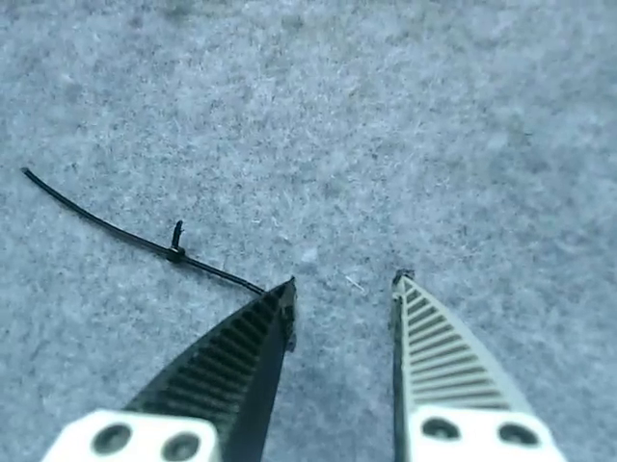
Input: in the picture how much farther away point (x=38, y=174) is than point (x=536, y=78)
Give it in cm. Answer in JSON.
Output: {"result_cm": 4.4}
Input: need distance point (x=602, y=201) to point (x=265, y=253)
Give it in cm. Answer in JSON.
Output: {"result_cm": 9.7}
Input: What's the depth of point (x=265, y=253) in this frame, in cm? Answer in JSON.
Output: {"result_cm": 14.1}
